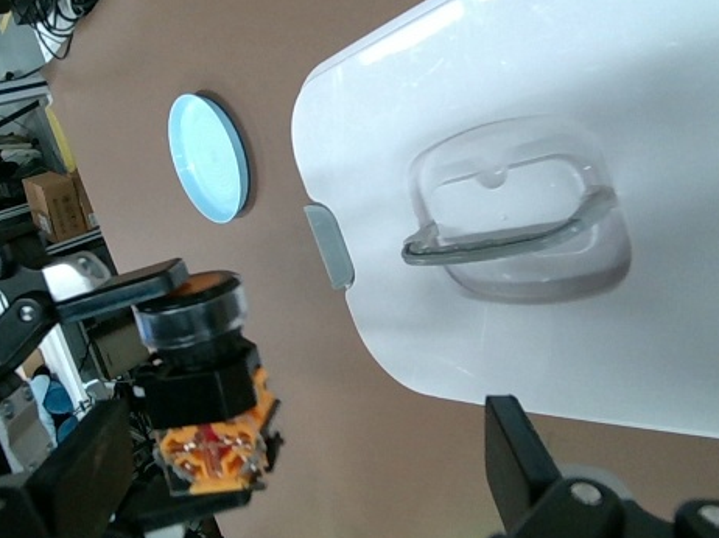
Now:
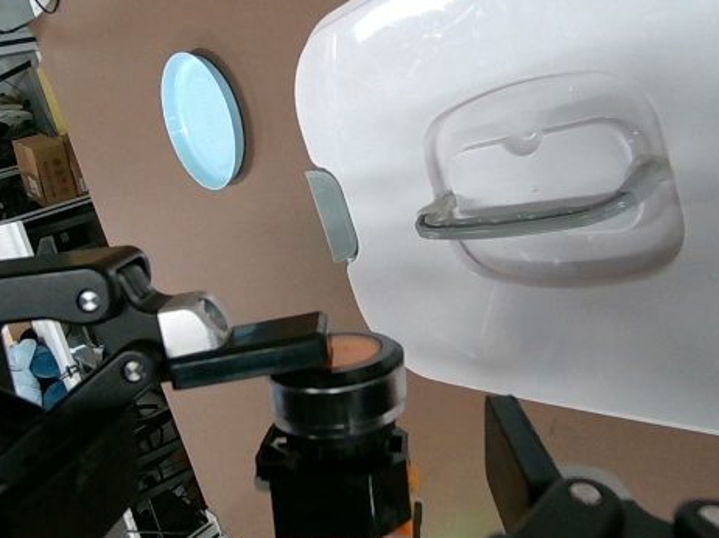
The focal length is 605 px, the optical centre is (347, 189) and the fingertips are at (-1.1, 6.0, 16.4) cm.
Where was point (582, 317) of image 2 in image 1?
[558, 331]
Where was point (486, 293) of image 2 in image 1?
[473, 313]
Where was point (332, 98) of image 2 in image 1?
[325, 139]
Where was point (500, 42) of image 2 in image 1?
[467, 90]
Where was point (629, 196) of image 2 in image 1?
[580, 222]
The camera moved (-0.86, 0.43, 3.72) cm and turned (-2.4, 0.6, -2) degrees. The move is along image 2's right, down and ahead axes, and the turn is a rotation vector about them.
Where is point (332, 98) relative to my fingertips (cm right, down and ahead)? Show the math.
In image 1: (325, 139)
Lens distortion: small, but there's too little parallax to triangulate reliably
Depth by eye ≈ 37.2 cm
Right of the camera = (x - centre x) × depth / focal length = (332 - 347) × 37.2 / 605 = -0.9 cm
Down from the camera = (y - centre y) × depth / focal length = (98 - 189) × 37.2 / 605 = -5.6 cm
Offset = (right, down, depth) - fingertips = (-0.9, -5.6, 37.2) - (-1.1, 6.0, 16.4) = (0.2, -11.6, 20.8) cm
Between the fingers? no
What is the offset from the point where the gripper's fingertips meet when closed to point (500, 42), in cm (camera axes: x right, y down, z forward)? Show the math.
In image 1: (467, 90)
Lens distortion: small
With the camera's turn undone = (467, 90) rotated by (2.4, -0.6, 2) degrees = (465, 68)
Parallax in x = 465 - 500 = -35 px
Pixels from centre = 465 - 347 = 118 px
Depth = (focal length × move right - pixels from centre × move ahead) / parallax = (605 × (-0.86) - 118 × 3.72) / (-35) = (-520.3 - 438.96) / (-35) = -959.26 / (-35) = 27.4 cm
Right of the camera = (x - centre x) × depth / focal length = (500 - 347) × 27.4 / 605 = 6.9 cm
Down from the camera = (y - centre y) × depth / focal length = (42 - 189) × 27.4 / 605 = -6.7 cm
Offset = (right, down, depth) - fingertips = (6.9, -6.7, 27.4) - (-1.1, 6.0, 16.4) = (8.0, -12.7, 11.0) cm
Between the fingers? no
